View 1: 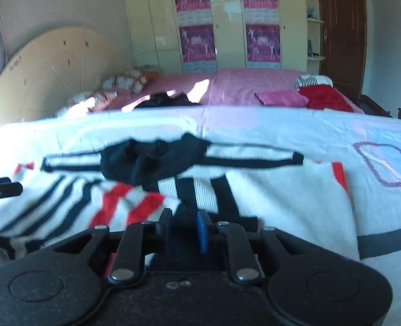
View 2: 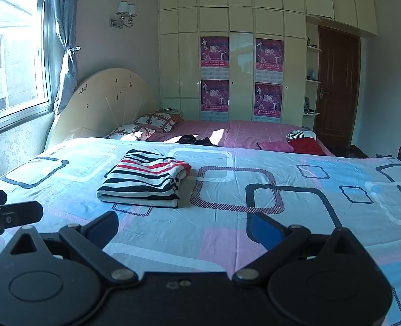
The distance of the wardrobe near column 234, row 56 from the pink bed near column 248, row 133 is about 131.5 cm.
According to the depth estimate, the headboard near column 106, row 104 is 168.1 cm from the camera.
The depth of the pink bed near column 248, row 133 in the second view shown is 193.2 cm.
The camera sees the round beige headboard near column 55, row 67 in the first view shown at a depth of 110.1 cm.
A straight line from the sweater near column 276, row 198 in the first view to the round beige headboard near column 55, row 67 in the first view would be 156.6 cm long.
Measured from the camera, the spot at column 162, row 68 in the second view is 279.4 cm away.
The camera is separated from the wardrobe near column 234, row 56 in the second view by 257.2 cm.
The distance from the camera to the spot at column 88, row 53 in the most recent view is 141.4 cm.
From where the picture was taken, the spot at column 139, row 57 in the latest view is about 223.1 cm away.
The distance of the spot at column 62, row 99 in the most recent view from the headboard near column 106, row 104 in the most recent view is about 53.8 cm.
